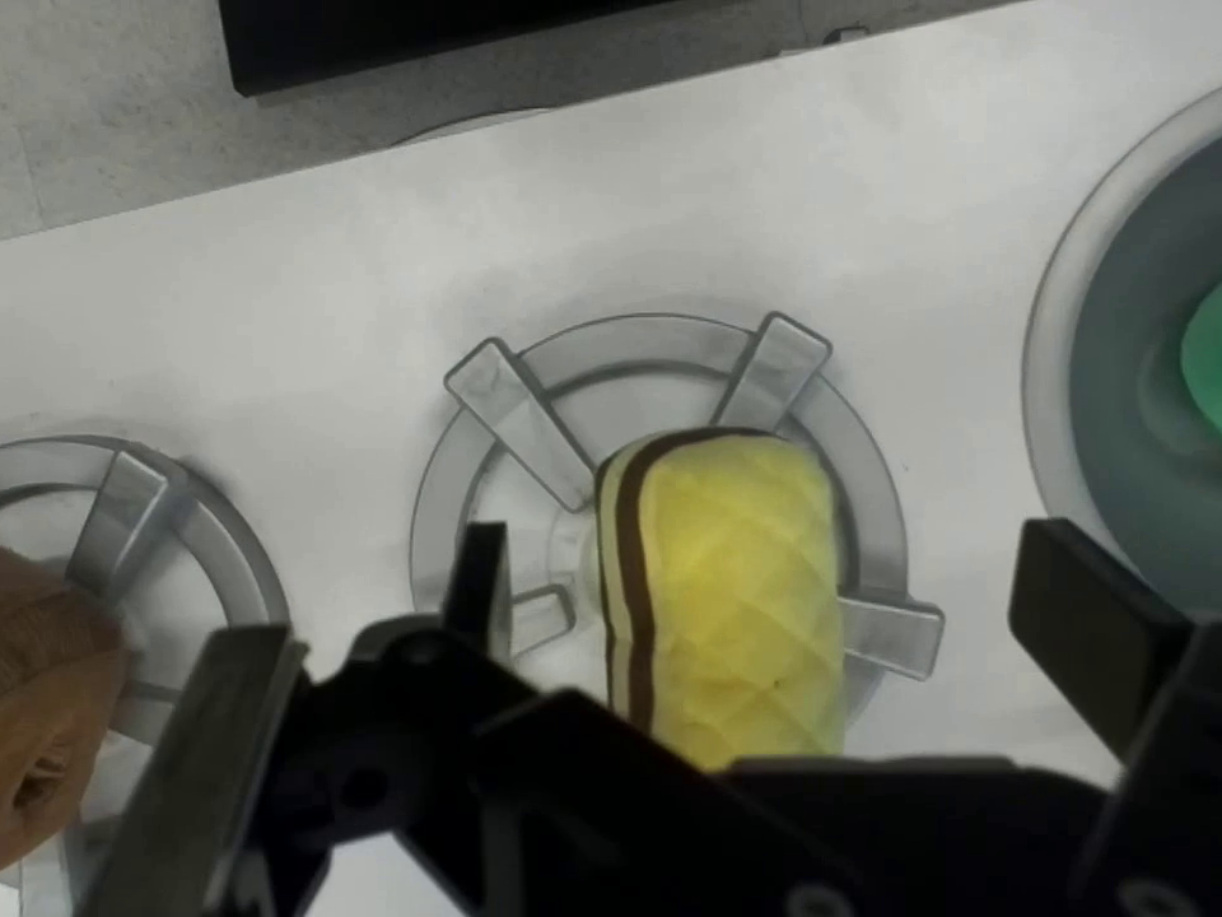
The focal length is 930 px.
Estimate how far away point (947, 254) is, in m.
0.243
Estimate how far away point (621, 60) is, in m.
0.706
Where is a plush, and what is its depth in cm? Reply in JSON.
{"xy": [738, 586], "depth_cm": 17.8}
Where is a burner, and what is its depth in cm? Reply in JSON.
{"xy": [665, 336], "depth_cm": 24.3}
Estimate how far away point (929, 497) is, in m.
0.245
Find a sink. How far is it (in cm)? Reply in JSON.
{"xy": [1048, 355], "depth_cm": 23.5}
